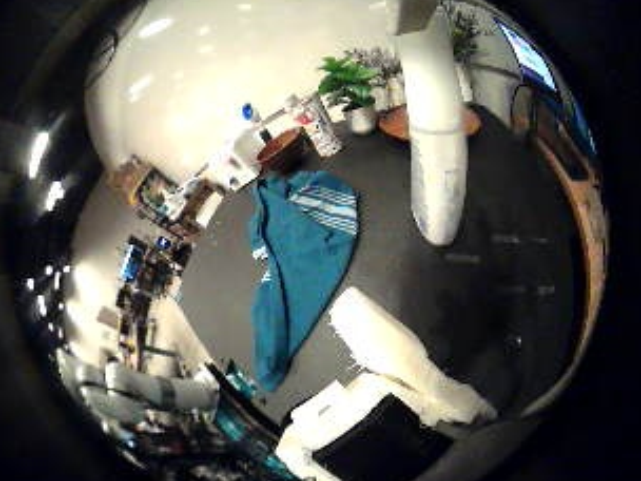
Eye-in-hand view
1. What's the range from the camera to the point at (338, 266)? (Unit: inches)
9.4
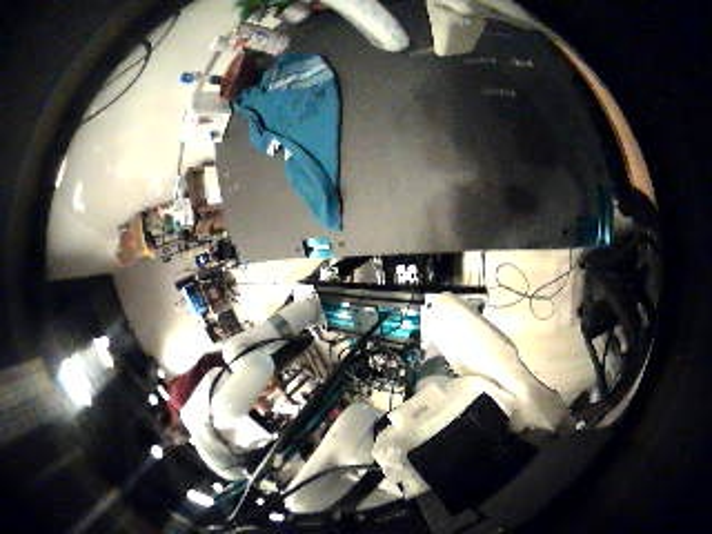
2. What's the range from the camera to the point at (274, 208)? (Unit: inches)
16.0
